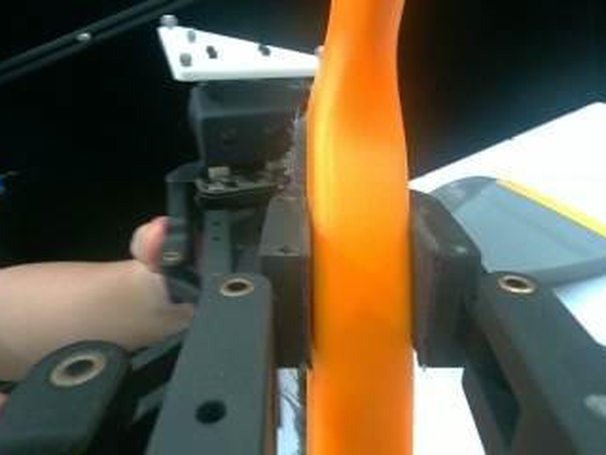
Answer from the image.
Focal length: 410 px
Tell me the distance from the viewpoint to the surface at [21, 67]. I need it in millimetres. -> That's 820 millimetres.
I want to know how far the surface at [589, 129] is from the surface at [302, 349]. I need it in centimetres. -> Estimated: 52.9 centimetres.
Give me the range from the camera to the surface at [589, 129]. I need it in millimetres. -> About 464 millimetres.
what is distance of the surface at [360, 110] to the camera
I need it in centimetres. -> About 8.3 centimetres from the camera.
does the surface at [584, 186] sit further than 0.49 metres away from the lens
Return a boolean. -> false
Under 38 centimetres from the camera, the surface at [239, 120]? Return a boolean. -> true
